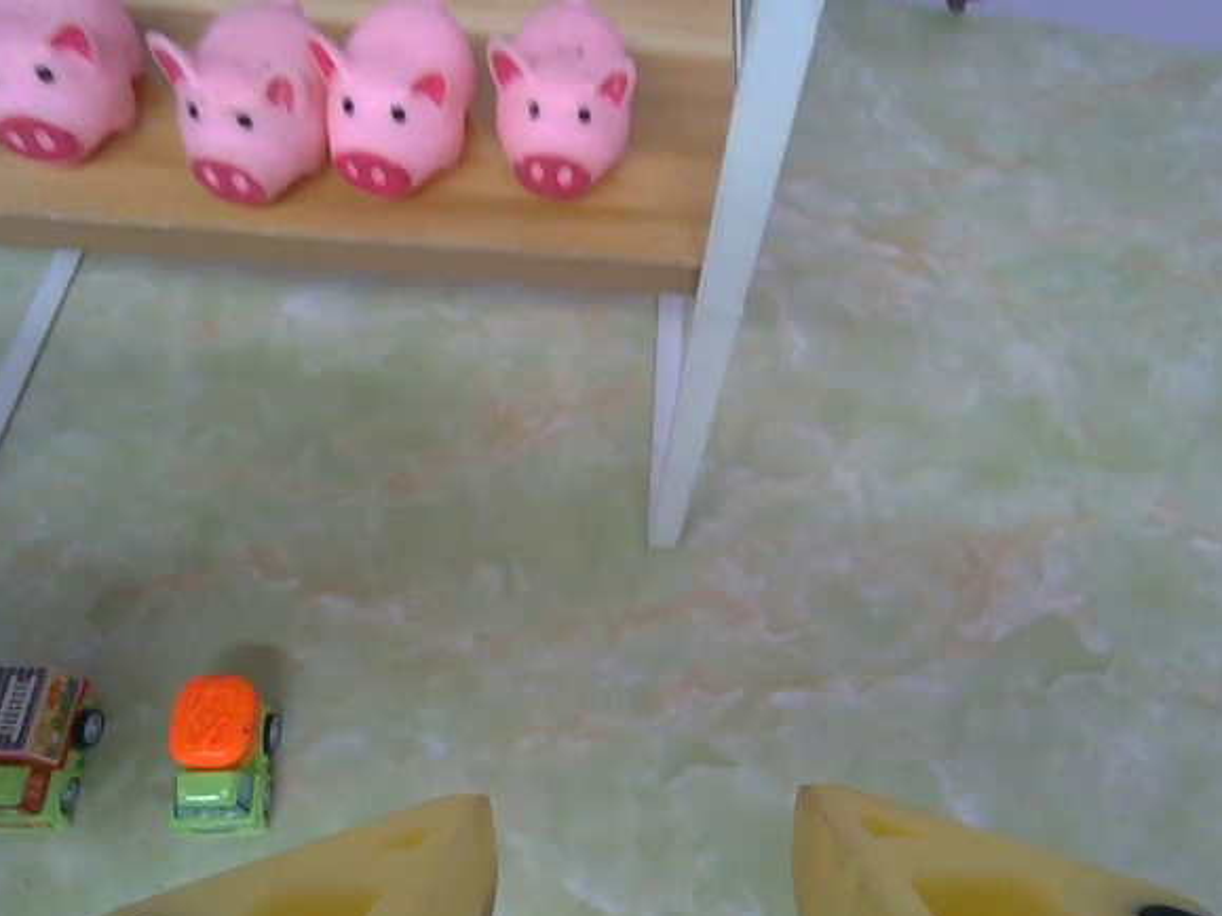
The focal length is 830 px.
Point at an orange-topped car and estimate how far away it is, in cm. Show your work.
Location: (224, 727)
Opposite edges: (224, 674), (224, 832)
Apparent size = 832 - 674 = 158 px
True size ≈ 5.1 cm
Distance from the camera = focal length · true size / apparent size = 830 · 5.1 / 158 = 26.8 cm
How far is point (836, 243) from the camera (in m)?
0.420
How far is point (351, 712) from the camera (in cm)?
29.9
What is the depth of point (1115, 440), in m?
0.378
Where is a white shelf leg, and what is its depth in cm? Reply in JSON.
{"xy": [13, 378], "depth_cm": 34.9}
